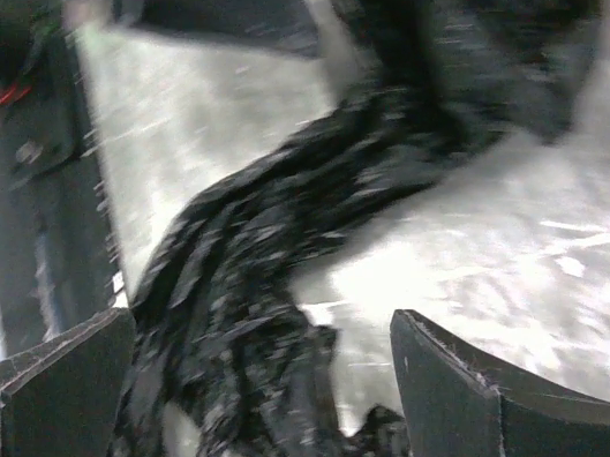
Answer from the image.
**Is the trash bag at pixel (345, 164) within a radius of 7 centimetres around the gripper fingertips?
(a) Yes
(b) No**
(b)

